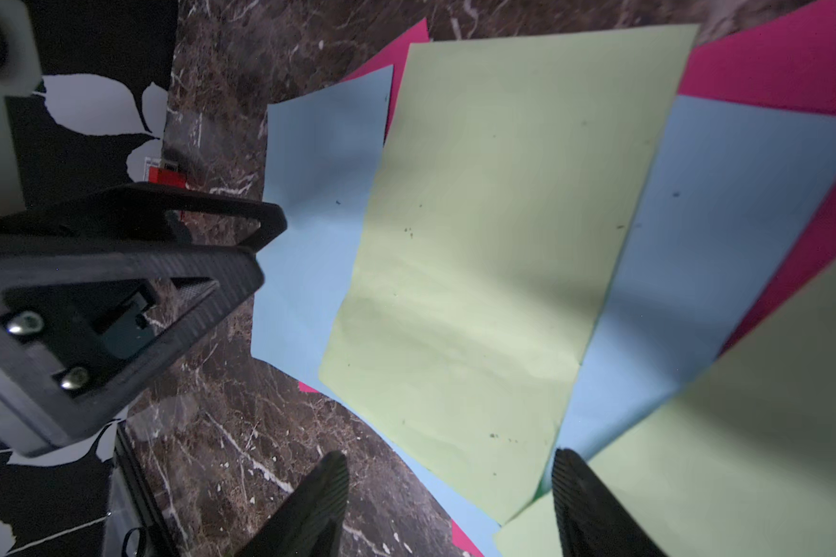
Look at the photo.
the light blue paper at pixel (748, 167) forward distance from tips along the tool axis: 5 cm
Own-frame vertical TCP shift toward the light blue paper at pixel (748, 167): Up
gap fingertips the light green sheet at pixel (767, 464): 11 cm
required lateral move for the light blue paper at pixel (748, 167): Right
